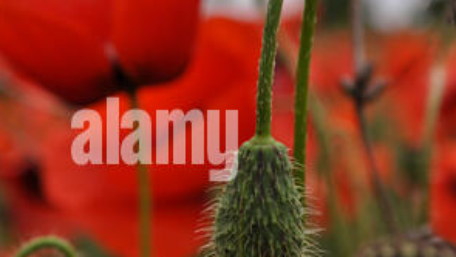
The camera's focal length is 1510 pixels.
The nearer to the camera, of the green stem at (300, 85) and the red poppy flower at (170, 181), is the green stem.
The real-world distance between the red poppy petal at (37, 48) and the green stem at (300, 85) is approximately 6.1 cm.
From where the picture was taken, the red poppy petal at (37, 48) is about 24.7 cm away.
